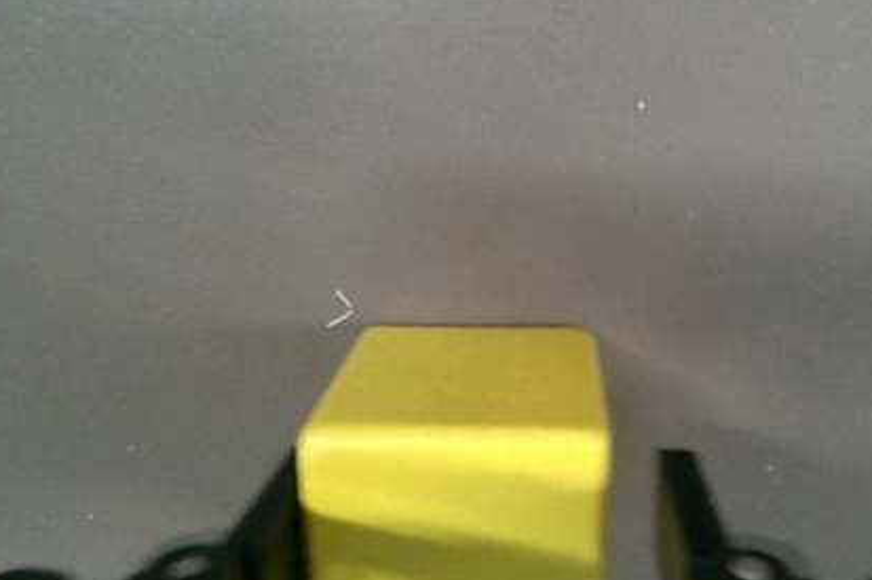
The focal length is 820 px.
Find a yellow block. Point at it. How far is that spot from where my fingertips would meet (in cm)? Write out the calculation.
Where the fingertips would meet: pixel (500, 490), depth ~ 16.4 cm
Yellow block: pixel (452, 454), depth ~ 13.0 cm
Forward = object depth - fingertip depth = 13.0 - 16.4 = -3.4 cm
Right of the fingertips ~ -0.5 cm
Down from the fingertips ~ -1.8 cm
Straight-line distance = sqrt(forward**2 + right**2 + down**2) = sqrt((-3.4)**2 + (-0.5)**2 + (-1.8)**2) = 3.9 cm
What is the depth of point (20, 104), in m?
0.167
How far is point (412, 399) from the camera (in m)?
0.142
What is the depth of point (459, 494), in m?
0.130
